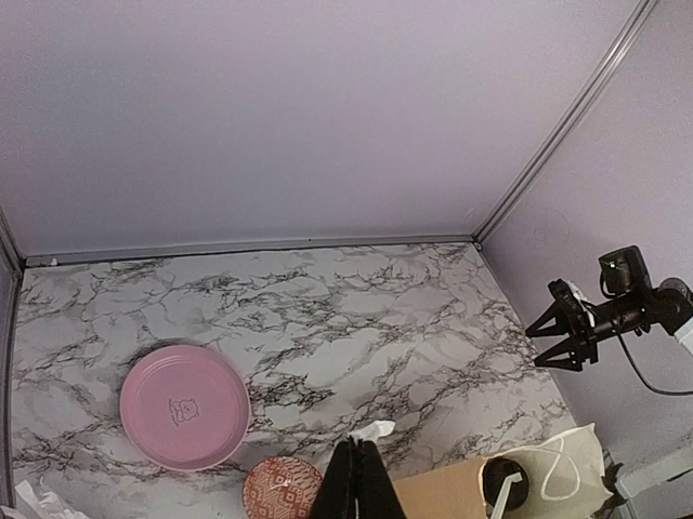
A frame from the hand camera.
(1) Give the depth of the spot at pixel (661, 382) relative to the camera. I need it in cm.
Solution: 59.7 centimeters
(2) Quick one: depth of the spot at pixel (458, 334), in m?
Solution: 0.781 meters
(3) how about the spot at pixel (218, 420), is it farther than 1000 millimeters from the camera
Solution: nope
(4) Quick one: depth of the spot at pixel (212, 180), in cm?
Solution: 59.7 centimeters
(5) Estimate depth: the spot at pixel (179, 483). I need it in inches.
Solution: 16.4 inches
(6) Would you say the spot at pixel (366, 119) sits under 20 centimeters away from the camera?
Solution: nope
